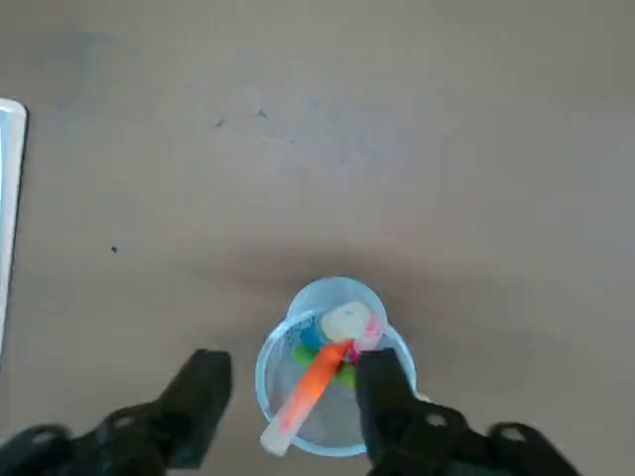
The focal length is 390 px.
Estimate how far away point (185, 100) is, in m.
0.29
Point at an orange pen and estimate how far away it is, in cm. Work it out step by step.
Location: (283, 426)
Edges: (295, 386), (317, 400)
Size in pixels = sqrt((317 - 295)^2 + (400 - 386)^2) = 26 px
Physical size ≈ 1.5 cm
Distance from the camera = focal length * physical size / size in pixels = 390 * 1.5 / 26 = 22.5 cm
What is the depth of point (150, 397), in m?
0.32
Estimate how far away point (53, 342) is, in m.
0.32
